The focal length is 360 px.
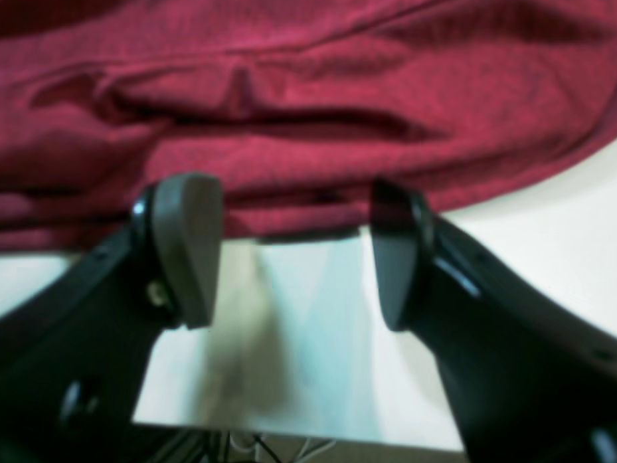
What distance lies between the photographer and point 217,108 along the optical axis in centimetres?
11.8

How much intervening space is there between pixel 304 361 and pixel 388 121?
8.5 centimetres

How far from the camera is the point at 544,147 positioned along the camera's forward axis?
13.5 cm

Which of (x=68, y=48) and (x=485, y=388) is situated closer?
(x=485, y=388)

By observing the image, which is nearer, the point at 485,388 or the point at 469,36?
the point at 485,388

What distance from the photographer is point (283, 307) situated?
0.115 metres

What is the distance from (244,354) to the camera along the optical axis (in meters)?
0.111

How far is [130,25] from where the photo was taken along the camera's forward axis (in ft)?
0.449

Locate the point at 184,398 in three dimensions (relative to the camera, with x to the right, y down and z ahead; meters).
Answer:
(-0.037, 0.049, 0.106)

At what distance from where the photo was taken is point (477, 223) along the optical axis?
0.417ft

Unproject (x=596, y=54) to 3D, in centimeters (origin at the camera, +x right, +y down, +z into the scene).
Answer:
(11.4, -7.1, 14.7)

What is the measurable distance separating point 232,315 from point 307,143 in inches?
2.40

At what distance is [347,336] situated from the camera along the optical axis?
4.46 inches

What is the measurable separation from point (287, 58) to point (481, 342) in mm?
112

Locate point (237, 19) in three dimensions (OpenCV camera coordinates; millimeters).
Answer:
(-27, -81, 137)

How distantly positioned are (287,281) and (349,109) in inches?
2.45

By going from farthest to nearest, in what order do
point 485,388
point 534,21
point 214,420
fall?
point 534,21 > point 214,420 > point 485,388

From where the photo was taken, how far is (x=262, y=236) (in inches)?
4.64

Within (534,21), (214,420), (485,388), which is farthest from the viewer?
(534,21)

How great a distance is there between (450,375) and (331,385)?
0.041 meters

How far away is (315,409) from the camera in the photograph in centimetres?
10.6

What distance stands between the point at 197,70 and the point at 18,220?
7.5 cm

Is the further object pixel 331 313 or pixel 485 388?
pixel 331 313
